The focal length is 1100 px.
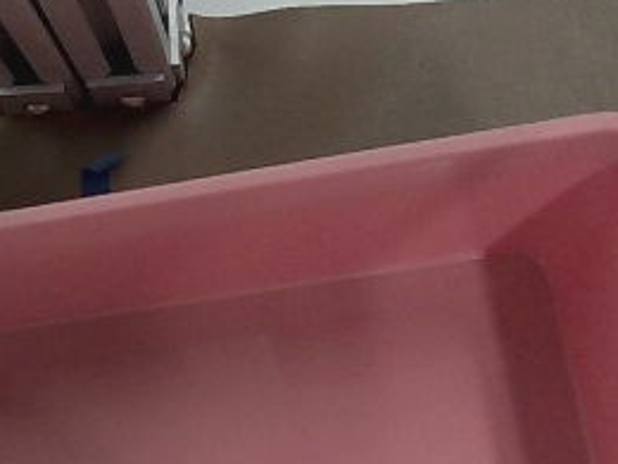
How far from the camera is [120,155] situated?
0.368 m

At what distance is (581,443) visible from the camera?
1.140ft

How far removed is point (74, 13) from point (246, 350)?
121 millimetres

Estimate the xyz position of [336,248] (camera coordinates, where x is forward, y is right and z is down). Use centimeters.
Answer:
(32.6, 0.8, 0.5)

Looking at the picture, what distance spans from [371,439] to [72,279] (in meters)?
0.105

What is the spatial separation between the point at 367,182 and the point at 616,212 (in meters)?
0.065

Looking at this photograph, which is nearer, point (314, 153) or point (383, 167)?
point (383, 167)

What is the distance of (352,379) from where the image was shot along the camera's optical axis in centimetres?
35.2

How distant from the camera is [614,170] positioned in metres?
0.282

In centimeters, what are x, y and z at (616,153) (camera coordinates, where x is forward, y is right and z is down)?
(27.4, 7.2, -1.9)

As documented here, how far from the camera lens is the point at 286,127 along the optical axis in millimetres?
371

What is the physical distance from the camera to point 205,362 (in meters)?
0.354

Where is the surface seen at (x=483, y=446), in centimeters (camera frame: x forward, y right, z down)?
(34.7, 5.1, 6.4)

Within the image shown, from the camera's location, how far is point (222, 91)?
1.221 feet

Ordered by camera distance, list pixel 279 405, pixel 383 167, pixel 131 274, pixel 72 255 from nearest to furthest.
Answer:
pixel 383 167, pixel 72 255, pixel 131 274, pixel 279 405

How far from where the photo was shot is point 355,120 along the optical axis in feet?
1.218

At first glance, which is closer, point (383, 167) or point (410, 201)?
point (383, 167)

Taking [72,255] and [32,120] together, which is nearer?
[72,255]

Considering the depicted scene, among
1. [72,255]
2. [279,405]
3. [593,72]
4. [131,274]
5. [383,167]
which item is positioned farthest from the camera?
[593,72]

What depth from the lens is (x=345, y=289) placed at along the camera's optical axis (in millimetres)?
358

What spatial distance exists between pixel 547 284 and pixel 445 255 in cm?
3.2

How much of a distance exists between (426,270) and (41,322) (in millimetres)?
125
